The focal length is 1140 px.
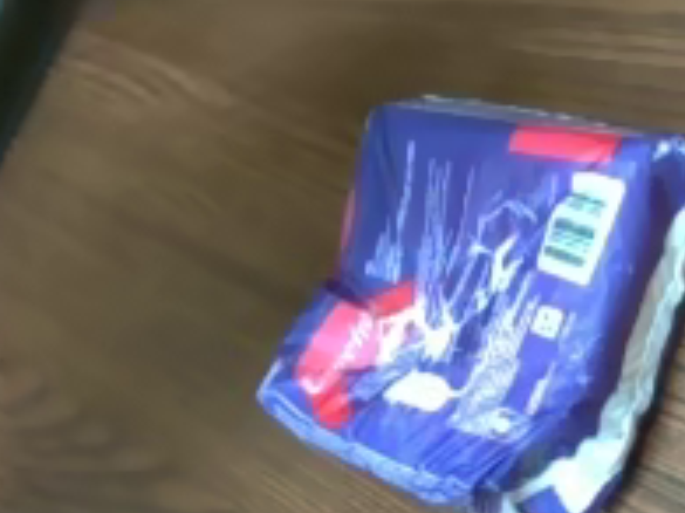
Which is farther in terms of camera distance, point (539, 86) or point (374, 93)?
point (374, 93)

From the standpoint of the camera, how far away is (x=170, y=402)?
0.52 metres

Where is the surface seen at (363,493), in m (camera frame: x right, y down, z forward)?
(0.009, 0.091, 0.438)

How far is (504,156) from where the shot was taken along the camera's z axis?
1.197 ft

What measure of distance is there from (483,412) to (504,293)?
38 mm

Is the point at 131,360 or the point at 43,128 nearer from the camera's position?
the point at 131,360

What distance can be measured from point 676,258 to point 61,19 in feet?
1.30

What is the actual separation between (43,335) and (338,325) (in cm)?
23.5

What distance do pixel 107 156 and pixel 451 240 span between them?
0.879 feet

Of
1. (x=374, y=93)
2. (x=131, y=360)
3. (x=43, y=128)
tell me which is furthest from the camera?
(x=43, y=128)

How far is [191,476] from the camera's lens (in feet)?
1.63

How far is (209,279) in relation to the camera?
20.54 inches

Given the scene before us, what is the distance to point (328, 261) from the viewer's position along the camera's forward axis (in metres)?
0.48

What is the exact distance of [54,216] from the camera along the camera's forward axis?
23.75 inches

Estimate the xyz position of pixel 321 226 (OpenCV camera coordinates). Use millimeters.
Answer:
(-7, -12, 489)

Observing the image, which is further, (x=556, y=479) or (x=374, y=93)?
(x=374, y=93)

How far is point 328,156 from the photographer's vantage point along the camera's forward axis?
49.7 cm

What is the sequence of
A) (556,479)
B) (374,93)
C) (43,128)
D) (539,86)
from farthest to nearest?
(43,128), (374,93), (539,86), (556,479)

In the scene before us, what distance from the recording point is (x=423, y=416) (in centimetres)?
35.9

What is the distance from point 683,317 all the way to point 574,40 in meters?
0.12

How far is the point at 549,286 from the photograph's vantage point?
0.34m

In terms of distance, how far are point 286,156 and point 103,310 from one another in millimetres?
120

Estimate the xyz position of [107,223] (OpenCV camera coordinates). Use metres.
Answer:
(-0.109, -0.015, 0.577)
